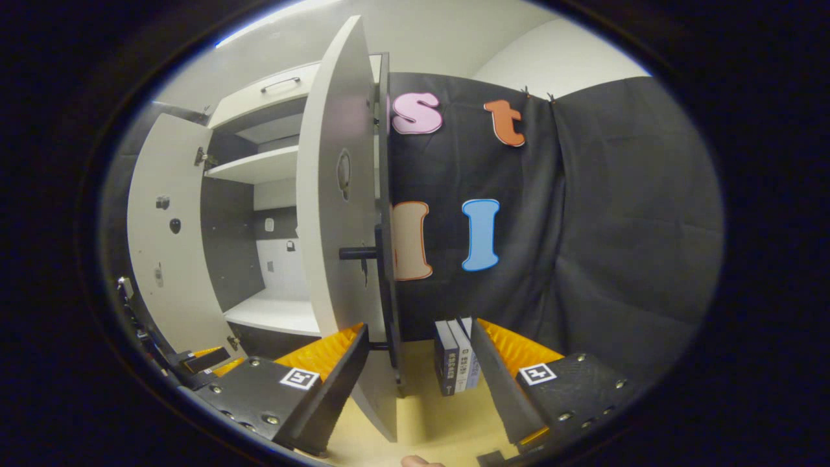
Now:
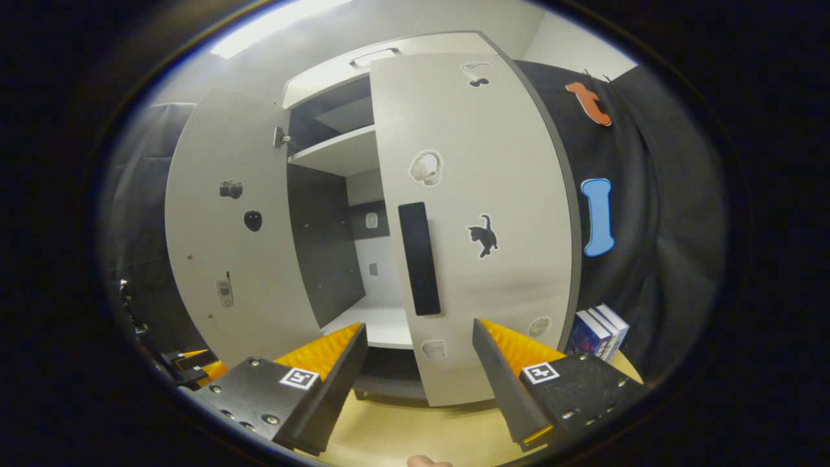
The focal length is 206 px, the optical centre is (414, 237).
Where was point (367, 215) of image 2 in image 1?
[266, 219]
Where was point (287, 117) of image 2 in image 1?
[209, 137]
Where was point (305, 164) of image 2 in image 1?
[219, 176]
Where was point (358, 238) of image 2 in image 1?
[259, 239]
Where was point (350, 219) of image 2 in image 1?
[253, 222]
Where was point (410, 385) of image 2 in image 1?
hidden
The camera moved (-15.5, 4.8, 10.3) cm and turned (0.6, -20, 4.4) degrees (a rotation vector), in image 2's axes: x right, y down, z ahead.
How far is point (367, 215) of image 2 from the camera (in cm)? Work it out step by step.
In image 1: (266, 219)
Lens distortion: too large to triangulate
Depth ≈ 68.3 cm
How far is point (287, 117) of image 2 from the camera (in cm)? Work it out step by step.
In image 1: (209, 137)
Lens distortion: too large to triangulate
Depth ≈ 36.1 cm
